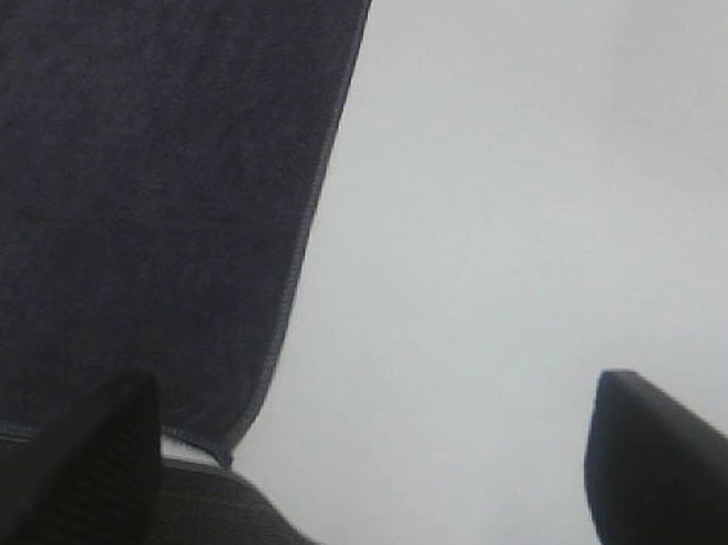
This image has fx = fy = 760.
**Question:** What's the distance from my viewpoint to the spot at (106, 89)? [cm]
**Answer:** It's 47.4 centimetres away.

**Question:** depth from camera for the spot at (446, 371)
[cm]
**Answer:** Looks like 36.4 centimetres.

**Question:** Does the spot at (365, 141) fall at a range of less than 20 centimetres from the camera?
**Answer:** nope

